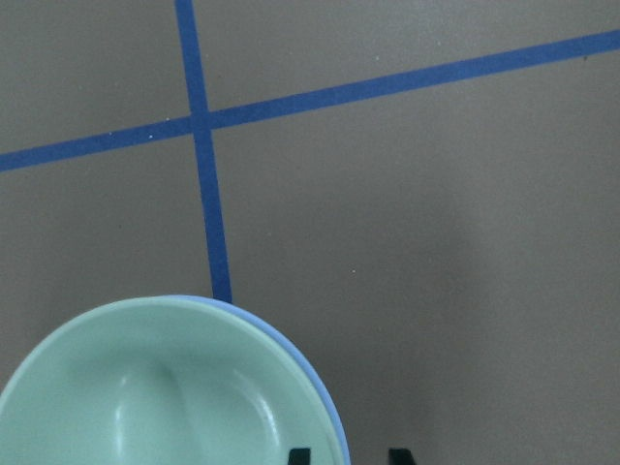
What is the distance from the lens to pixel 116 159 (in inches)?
9.53

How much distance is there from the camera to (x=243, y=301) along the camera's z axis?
0.227 meters

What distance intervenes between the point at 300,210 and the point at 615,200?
0.497 feet

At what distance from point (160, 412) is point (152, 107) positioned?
0.156 metres

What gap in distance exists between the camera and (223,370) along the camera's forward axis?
7.91 inches

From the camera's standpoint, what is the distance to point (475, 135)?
223 mm

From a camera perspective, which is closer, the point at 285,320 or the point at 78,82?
the point at 285,320

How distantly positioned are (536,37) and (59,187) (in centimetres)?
26.2

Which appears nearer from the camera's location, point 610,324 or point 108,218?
point 610,324

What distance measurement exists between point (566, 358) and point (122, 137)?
250mm

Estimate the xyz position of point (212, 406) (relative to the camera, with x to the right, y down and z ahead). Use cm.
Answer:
(-4.4, 8.0, 20.4)

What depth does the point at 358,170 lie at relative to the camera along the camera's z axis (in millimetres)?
227

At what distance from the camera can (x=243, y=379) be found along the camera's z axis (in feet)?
0.659

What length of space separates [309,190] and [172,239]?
0.250 feet

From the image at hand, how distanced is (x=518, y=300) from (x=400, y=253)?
6.0 cm

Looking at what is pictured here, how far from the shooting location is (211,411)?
0.668ft

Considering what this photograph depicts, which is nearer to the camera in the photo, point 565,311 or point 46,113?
point 565,311

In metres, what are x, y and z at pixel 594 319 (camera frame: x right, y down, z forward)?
(0.133, 0.041, 0.208)

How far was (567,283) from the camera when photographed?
21.1cm

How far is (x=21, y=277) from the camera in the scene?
0.791ft

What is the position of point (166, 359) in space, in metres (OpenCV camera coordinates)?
(-0.064, 0.057, 0.199)
